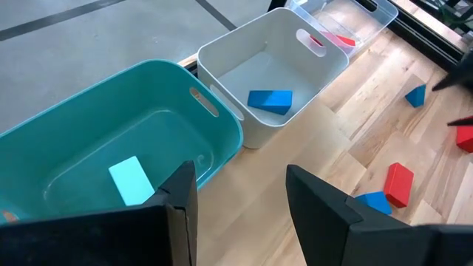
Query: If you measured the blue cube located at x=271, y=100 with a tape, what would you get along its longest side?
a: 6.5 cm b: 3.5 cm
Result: a
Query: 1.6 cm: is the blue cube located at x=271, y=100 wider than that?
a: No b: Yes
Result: b
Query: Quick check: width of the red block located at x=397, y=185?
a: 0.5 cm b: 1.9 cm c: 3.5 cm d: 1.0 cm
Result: c
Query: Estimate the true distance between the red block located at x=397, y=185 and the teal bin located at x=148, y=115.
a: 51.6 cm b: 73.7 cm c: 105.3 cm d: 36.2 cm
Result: d
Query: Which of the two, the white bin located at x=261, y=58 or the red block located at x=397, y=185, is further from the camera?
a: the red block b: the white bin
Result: b
